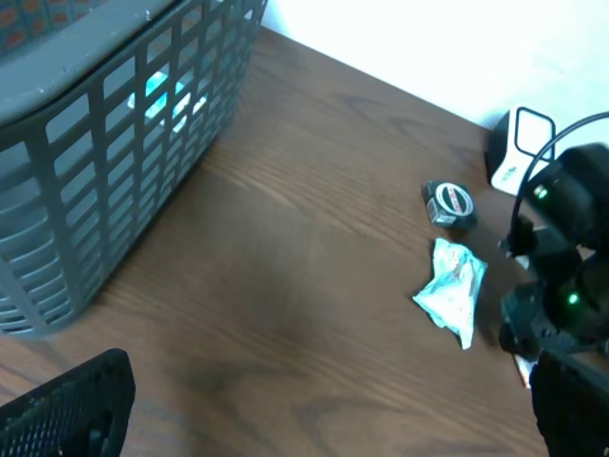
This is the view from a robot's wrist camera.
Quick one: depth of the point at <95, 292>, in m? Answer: 0.376
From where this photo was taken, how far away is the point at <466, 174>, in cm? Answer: 62.2
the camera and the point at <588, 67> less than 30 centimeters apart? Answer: no
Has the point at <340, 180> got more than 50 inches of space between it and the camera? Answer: no
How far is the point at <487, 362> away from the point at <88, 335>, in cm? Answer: 39.9
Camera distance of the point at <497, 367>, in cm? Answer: 44.2
